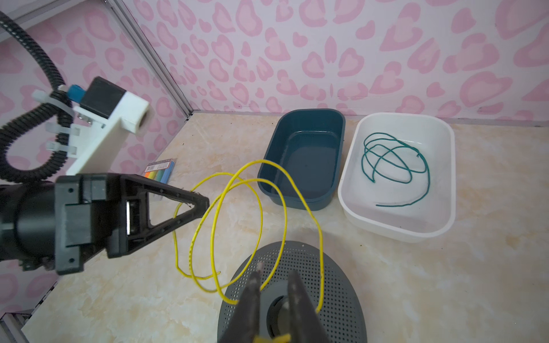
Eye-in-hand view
**Question:** For alignment with the dark teal plastic tub near (x=306, y=145), would you move the gripper left or right?
**Answer:** Right.

**Question:** How far apart are the fingertips and the white tub near (x=412, y=223) (millimetres)?
**Answer:** 349 mm.

**Question:** Does reaching the grey perforated spool near (x=342, y=318) mean moving the hand left or right?
**Answer:** Right.

